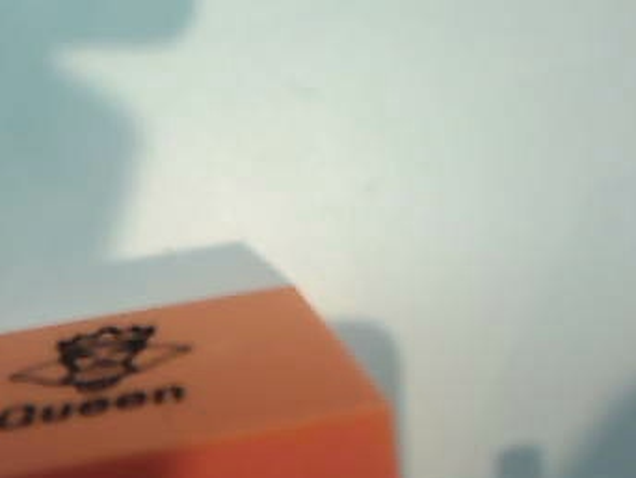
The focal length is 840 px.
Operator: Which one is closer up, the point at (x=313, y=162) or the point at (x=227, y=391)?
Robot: point at (x=227, y=391)
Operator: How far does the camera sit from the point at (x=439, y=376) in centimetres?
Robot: 13.2
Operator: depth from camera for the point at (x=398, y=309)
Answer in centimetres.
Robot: 12.9
